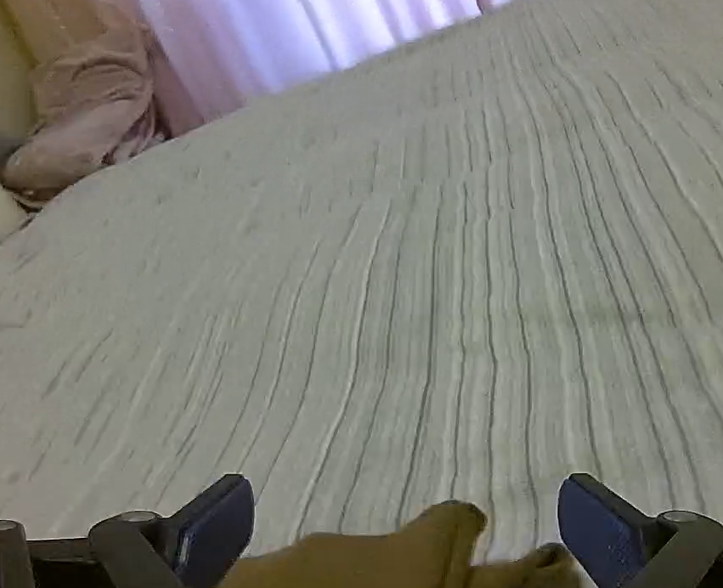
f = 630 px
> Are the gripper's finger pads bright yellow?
No, they're dark blue.
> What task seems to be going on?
Handling a brown cloth on a bed.
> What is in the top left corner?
It is a crumpled pinkish-brown cloth, bunched up beside the curtain.
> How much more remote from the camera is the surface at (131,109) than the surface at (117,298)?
42.0 inches
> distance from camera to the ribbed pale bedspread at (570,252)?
15.0 inches
